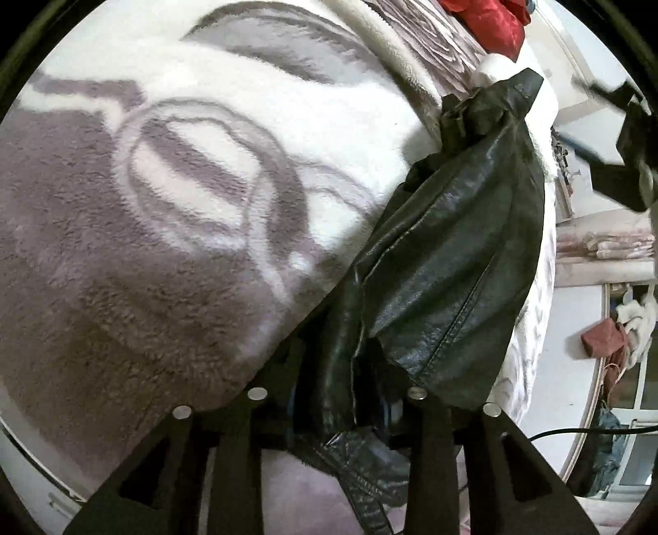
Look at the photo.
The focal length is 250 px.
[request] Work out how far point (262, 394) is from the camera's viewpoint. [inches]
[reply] 3 inches
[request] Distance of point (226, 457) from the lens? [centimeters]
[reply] 5 centimeters
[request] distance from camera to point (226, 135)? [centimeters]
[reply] 14 centimeters
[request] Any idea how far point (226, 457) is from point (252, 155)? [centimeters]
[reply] 16 centimeters
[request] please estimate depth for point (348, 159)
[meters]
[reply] 0.17 meters
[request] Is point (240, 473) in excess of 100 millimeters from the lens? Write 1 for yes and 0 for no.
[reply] 0
